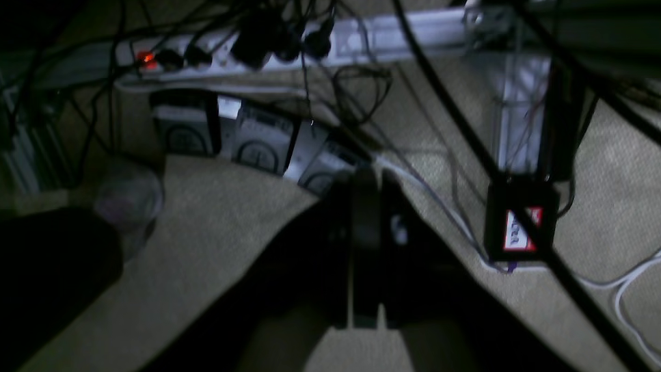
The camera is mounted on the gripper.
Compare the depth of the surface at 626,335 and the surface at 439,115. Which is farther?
the surface at 626,335
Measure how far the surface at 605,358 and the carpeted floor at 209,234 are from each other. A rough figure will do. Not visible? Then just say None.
871 millimetres
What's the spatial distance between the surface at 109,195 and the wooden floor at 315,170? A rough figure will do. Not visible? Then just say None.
None
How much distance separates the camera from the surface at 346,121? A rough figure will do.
611 millimetres
